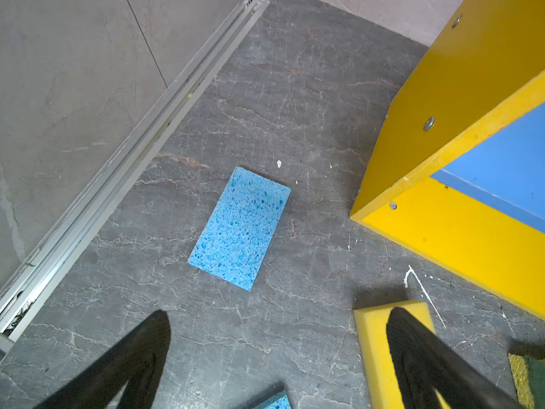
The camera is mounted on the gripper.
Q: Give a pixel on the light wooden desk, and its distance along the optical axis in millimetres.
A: can't see any light wooden desk
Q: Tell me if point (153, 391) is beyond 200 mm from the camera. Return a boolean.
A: false
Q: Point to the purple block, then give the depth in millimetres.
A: purple block not visible
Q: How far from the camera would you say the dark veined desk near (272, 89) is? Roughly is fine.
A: 345 mm
